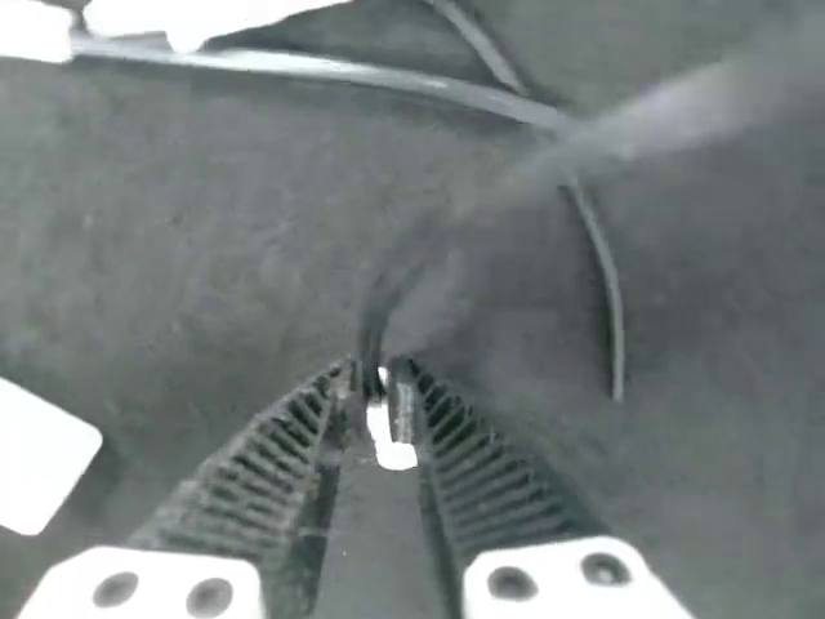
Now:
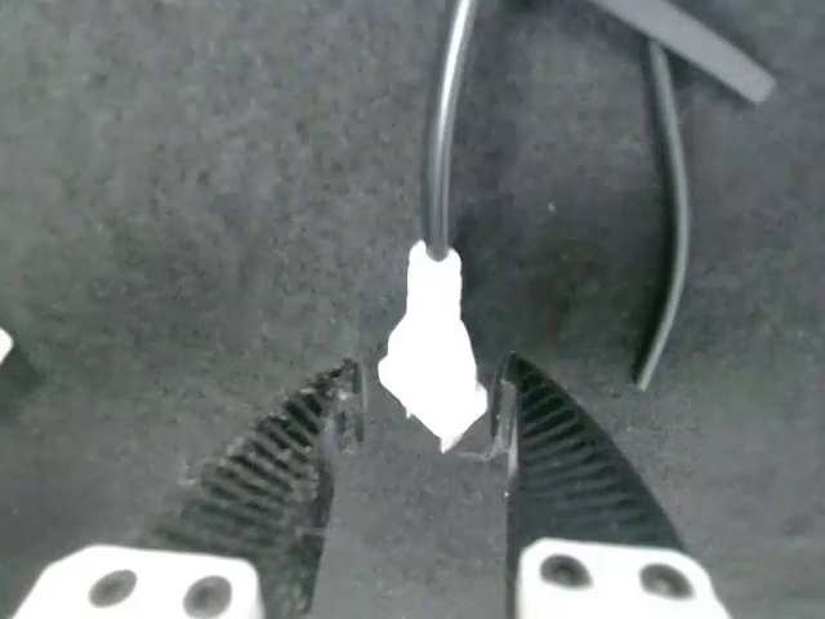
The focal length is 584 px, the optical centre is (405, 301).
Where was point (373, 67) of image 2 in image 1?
[363, 180]
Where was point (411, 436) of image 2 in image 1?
hidden
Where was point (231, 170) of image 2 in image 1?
[271, 268]
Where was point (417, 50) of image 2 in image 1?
[391, 164]
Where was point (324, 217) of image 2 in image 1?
[342, 292]
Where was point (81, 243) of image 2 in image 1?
[162, 341]
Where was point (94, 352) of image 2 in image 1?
[171, 436]
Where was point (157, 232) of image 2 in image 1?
[219, 324]
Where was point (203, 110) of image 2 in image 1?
[249, 227]
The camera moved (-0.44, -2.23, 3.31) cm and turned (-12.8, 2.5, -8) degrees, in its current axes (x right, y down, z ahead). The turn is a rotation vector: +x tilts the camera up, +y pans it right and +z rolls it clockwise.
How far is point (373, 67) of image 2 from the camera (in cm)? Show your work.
Match in image 1: (363, 180)
Lens distortion: small
Without the rotation = (363, 180) rotated by (12.8, -2.5, 8) degrees = (361, 27)
Parallax in y = 27 − 67 = -40 px
Pixels from centre = 27 − 301 = -274 px
Depth = (focal length × move down − pixels from centre × move ahead) / parallax = (584 × (-2.23) − (-274) × 3.31) / (-40) = (-1302.32 − (-906.94)) / (-40) = -395.38 / (-40) = 9.9 cm
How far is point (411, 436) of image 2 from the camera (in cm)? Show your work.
Match in image 1: hidden, so can't triangulate
Depth by eye ≈ 15.2 cm
